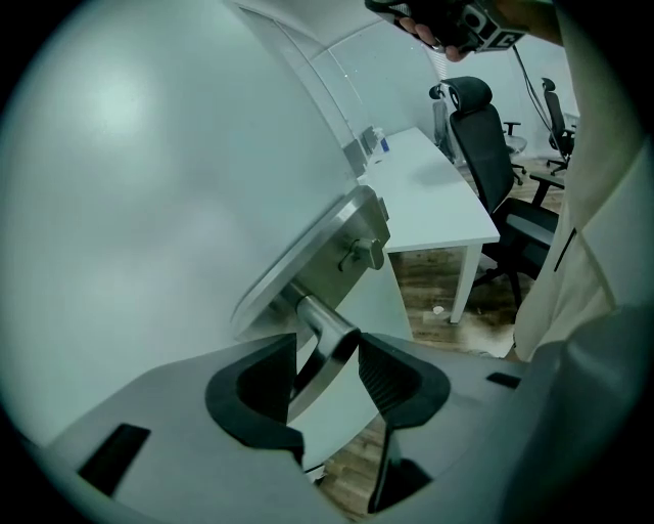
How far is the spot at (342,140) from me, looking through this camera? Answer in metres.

0.908

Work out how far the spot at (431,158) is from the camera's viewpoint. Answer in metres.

0.717

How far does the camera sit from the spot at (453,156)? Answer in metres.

1.205

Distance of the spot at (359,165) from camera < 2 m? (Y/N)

Y

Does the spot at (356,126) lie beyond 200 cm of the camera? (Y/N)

N

